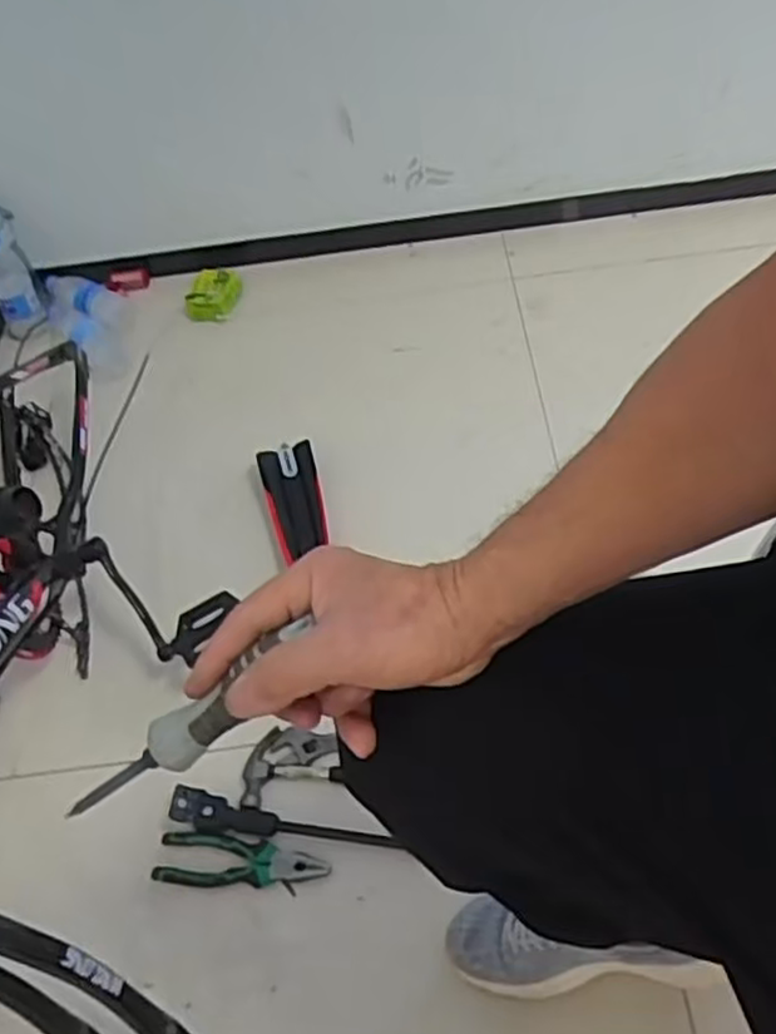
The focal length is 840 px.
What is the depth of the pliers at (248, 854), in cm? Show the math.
Opposite edges: (153, 868), (328, 876)
True span parallel to the image plane ≈ 18.8 cm
Apparent span = √((328 - 153)² + (876 - 868)²) = 175 px
Distance = focal length × true span / apparent span = 840 × 18.8 / 175 = 90.2 cm
